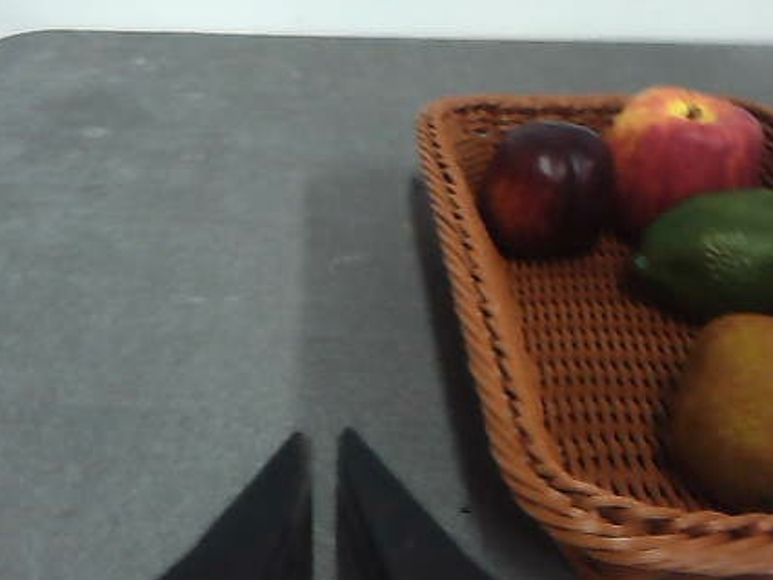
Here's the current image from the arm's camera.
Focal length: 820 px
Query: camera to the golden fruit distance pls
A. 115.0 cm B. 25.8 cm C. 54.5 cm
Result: B. 25.8 cm
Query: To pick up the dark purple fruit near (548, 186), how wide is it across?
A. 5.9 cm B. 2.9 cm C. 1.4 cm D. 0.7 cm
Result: A. 5.9 cm
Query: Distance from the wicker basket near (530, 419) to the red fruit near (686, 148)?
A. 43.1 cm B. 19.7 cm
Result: B. 19.7 cm
